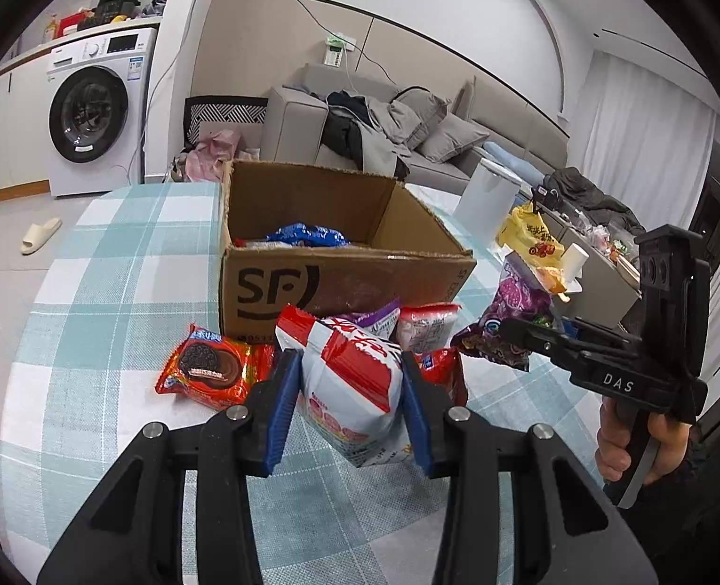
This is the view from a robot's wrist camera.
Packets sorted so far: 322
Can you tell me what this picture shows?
A gripper holds a red and white snack bag over a checked tablecloth, with an open box and more snack packets nearby.

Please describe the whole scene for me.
Colourful snack packets lie around an open cardboard box on a table with a blue and white checked cloth. Black gripper jaws hold a bag in front, while a hand on the right works another gripper holding a purple packet. Behind the table is a living area with a grey sofa covered in clothes and cushions.

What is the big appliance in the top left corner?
A white washing machine

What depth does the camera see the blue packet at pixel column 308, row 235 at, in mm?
Depth: 334 mm.

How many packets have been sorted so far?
322 packets

